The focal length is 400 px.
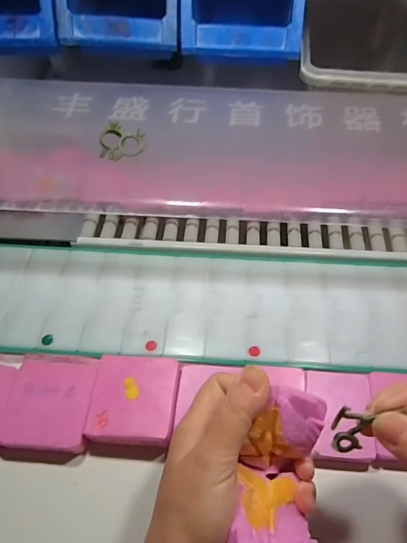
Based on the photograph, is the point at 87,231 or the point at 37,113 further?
the point at 87,231

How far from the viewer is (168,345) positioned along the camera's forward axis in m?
0.369

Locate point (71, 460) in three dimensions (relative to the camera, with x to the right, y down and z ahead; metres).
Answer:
(-0.105, 0.152, 0.326)

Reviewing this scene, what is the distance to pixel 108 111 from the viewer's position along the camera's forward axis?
41.8 centimetres

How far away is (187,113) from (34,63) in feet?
1.119

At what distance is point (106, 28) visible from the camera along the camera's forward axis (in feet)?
1.402

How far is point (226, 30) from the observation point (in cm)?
41.6

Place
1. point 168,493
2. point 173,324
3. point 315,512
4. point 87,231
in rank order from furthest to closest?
point 87,231, point 173,324, point 315,512, point 168,493

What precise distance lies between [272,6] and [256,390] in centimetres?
48.6

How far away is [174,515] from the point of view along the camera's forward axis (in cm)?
21.2

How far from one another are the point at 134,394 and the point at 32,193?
194 mm

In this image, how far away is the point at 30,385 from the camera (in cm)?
34.3

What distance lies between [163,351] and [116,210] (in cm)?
13.1

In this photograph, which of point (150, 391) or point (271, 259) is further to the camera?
point (271, 259)

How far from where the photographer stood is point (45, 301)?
15.79 inches

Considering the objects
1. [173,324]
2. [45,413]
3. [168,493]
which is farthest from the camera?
[173,324]

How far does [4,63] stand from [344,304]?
21.59 inches

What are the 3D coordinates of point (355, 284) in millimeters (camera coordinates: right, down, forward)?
(152, 14, 395)

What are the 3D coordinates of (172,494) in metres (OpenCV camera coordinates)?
(-0.017, 0.123, 0.219)

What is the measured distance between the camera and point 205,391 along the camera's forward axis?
27.2 cm

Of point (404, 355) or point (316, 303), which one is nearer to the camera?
point (404, 355)

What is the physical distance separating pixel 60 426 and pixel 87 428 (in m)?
0.022

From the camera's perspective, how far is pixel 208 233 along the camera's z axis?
462mm
